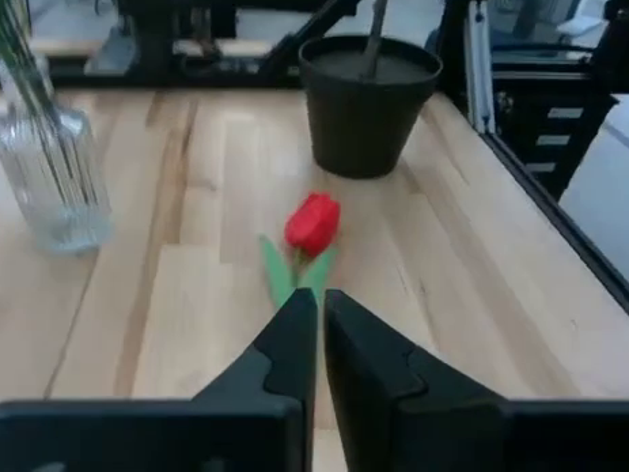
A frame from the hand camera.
the red tulip at pixel (313, 222) - width - 1.3 in
depth at the red tulip at pixel (313, 222) - 12.8 in
spatial distance the red tulip at pixel (313, 222) to the dark pot at pixel (364, 112) - 4.1 in
